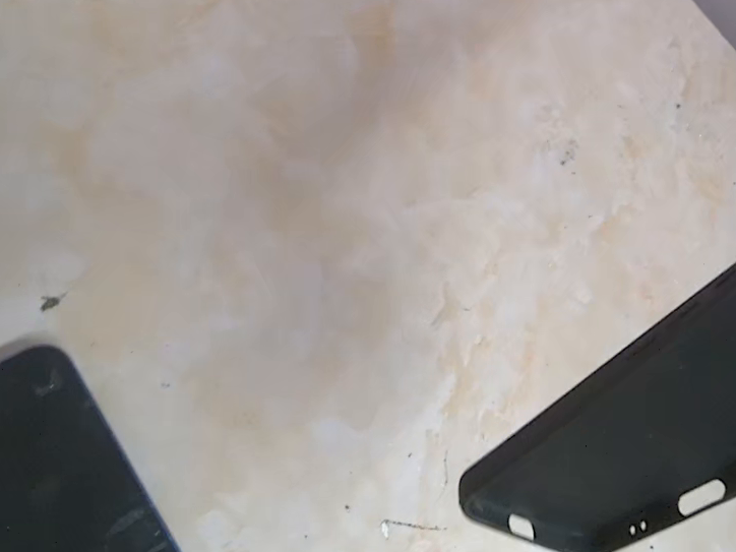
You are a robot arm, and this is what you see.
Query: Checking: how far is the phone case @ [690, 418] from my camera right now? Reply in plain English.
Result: Roughly 19.1 cm from the viewpoint.
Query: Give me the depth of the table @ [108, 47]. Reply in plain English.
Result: I'd say 37.7 cm.
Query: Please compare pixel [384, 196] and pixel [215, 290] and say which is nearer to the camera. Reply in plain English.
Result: It looks like pixel [215, 290] is nearer.
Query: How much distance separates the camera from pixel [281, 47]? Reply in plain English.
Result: Around 41.5 cm.
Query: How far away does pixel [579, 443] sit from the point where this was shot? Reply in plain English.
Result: Roughly 20.1 cm.
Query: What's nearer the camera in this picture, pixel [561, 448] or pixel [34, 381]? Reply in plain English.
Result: Pretty sure it's pixel [561, 448].
